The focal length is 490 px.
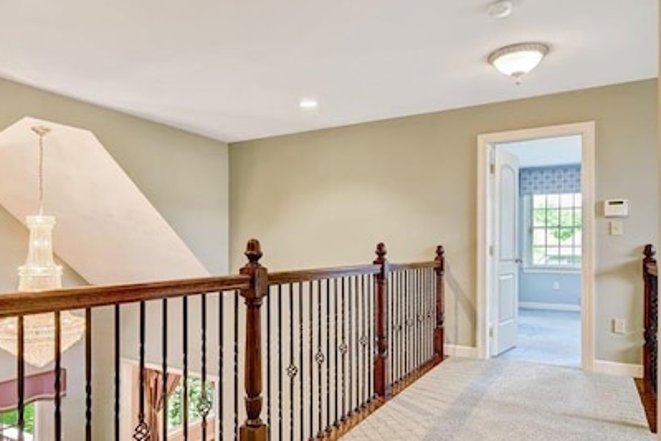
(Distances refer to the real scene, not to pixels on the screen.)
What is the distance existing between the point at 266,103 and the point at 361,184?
1315 mm

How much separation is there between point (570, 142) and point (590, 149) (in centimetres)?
282

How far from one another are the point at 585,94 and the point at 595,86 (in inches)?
3.4

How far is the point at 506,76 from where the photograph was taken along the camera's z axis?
3717mm

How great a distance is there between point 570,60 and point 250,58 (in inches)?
84.7

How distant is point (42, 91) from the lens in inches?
142

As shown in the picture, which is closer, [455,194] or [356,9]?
[356,9]

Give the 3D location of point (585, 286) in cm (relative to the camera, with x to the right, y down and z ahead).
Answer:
(198, 53, 397)

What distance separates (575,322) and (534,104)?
12.9 feet

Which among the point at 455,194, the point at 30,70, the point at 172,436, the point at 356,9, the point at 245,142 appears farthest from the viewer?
the point at 172,436

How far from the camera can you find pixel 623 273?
390 centimetres

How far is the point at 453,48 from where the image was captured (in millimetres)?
3206

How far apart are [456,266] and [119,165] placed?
3186 mm

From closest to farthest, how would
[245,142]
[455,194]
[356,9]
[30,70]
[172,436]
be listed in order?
[356,9], [30,70], [455,194], [245,142], [172,436]

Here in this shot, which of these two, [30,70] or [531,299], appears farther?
[531,299]

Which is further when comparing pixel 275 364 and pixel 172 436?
pixel 172 436

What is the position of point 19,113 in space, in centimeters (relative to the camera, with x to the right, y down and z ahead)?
(-232, -80, 345)

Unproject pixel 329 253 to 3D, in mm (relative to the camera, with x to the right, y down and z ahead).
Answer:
(-25, 356, 5149)

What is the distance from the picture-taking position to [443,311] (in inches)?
176

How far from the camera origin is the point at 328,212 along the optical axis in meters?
5.17

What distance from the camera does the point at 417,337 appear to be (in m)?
4.06

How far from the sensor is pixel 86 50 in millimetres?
2990

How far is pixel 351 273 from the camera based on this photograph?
9.57 ft
